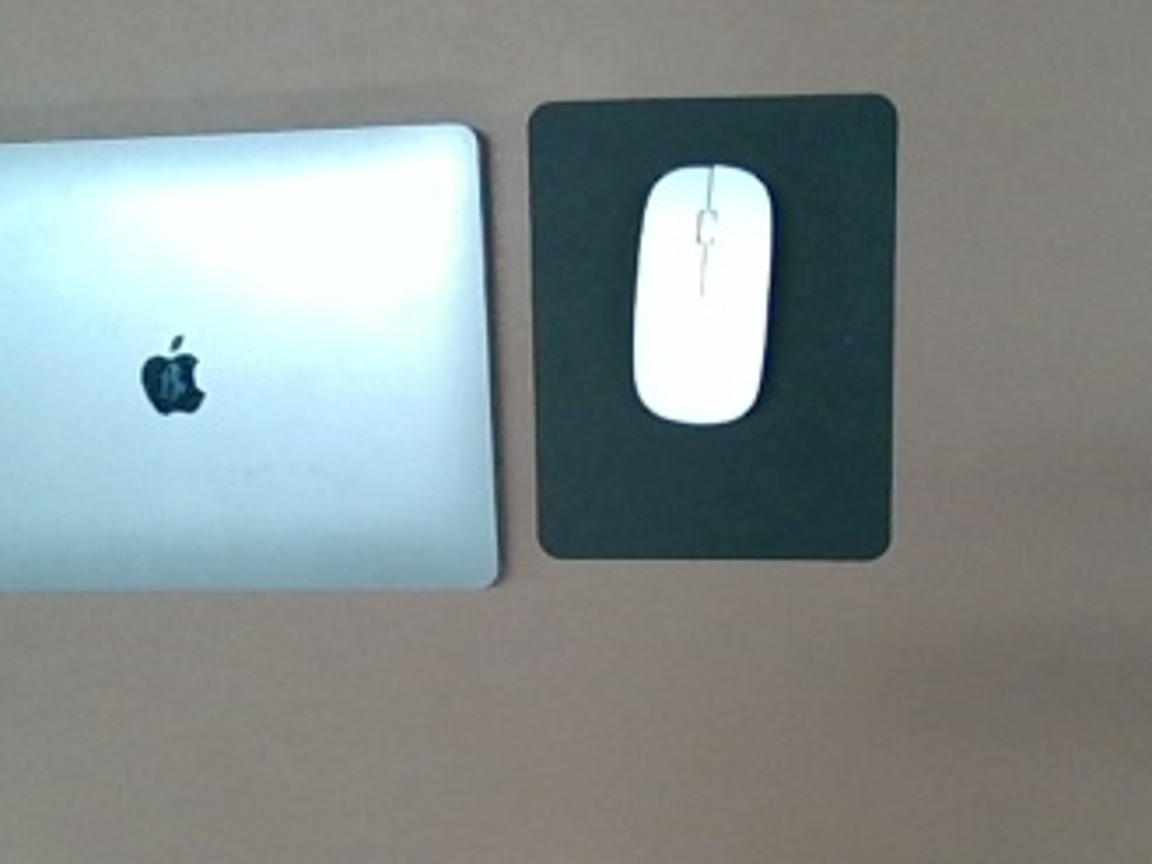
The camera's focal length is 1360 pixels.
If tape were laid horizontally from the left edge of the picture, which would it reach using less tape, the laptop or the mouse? the laptop
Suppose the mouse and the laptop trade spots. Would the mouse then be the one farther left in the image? yes
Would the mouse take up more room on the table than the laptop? no
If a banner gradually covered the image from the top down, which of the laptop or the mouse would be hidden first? the mouse
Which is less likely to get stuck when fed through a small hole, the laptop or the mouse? the mouse
